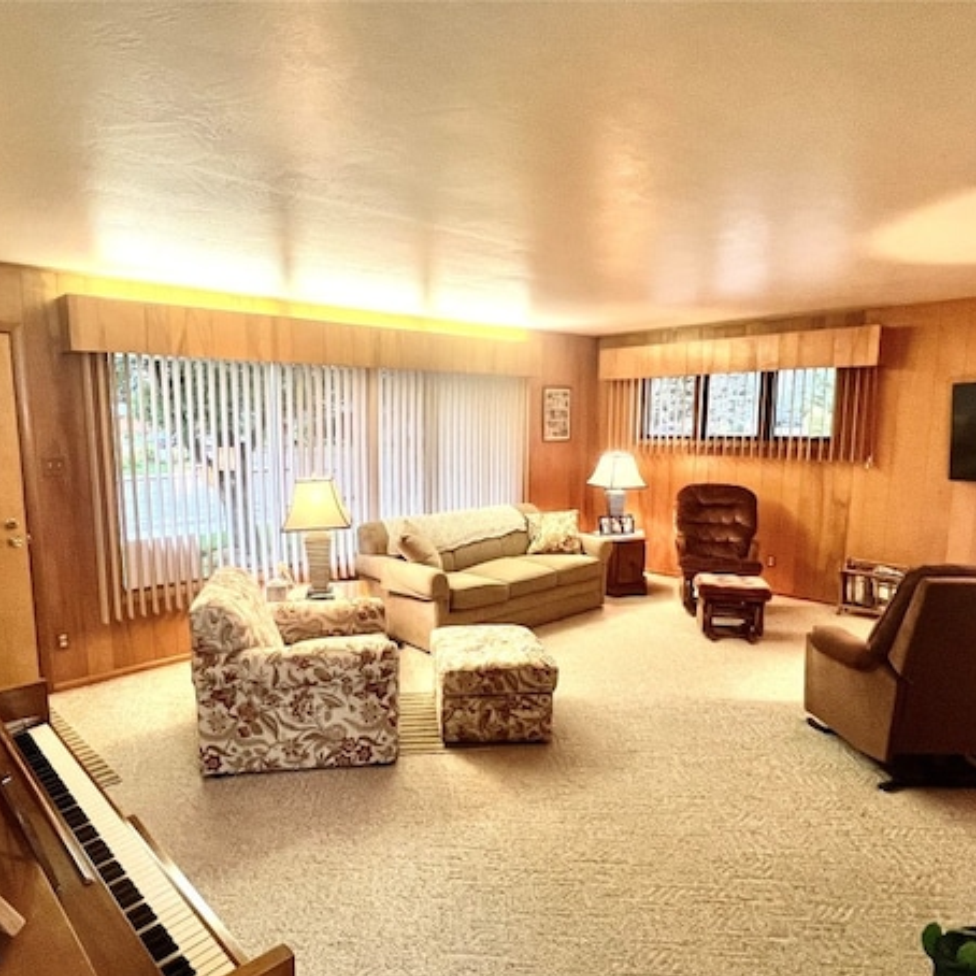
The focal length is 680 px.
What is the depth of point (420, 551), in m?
4.742
